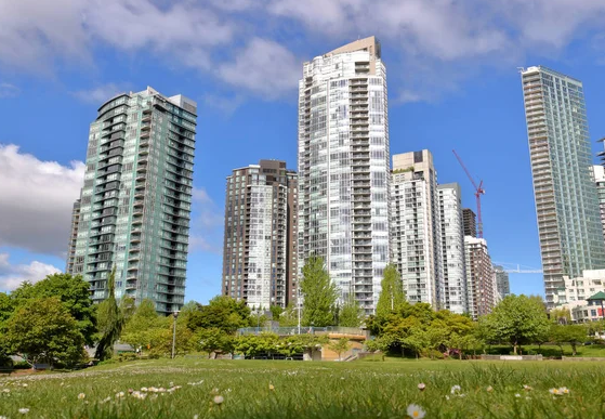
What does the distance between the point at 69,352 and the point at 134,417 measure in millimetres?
54519

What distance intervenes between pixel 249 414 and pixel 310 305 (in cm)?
7469

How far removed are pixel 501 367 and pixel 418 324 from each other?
66748mm

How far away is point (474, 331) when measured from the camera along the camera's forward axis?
7698 centimetres

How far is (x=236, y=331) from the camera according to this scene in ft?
245

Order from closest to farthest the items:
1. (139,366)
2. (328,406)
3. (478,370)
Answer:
(328,406) → (478,370) → (139,366)

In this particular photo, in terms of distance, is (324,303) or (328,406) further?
(324,303)

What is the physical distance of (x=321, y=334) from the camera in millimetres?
65932

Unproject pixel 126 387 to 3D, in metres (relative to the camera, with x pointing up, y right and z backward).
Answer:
(-3.17, -3.14, -8.51)

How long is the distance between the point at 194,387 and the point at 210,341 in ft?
189

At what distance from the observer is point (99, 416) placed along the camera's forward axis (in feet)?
11.7

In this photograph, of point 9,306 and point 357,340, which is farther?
point 357,340

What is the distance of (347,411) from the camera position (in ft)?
11.7

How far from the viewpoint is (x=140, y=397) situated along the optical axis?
17.0 ft

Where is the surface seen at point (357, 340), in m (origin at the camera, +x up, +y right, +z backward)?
(-21.21, 8.92, -76.69)

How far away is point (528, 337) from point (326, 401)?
82.0 m

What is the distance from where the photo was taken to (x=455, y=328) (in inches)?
2888

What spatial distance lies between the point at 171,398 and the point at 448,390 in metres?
3.18

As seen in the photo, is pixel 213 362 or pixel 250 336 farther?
pixel 250 336

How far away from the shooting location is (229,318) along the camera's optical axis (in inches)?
3072

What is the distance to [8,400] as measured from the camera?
675cm

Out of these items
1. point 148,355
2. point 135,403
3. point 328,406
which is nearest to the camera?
point 328,406

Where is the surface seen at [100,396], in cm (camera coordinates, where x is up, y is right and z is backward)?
(-249, -268, -634)
